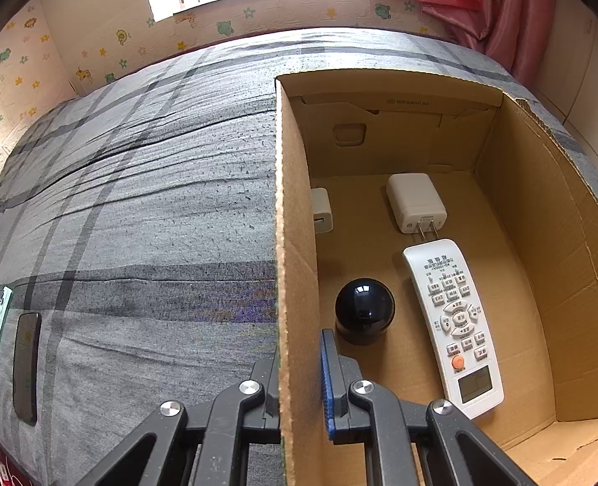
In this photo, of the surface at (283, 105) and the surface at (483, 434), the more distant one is the surface at (283, 105).
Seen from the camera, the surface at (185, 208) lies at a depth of 26.0 centimeters.
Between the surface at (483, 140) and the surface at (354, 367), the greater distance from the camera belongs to the surface at (483, 140).
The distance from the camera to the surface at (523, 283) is 17.1 centimeters.
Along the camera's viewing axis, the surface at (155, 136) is 37.3 centimeters out.
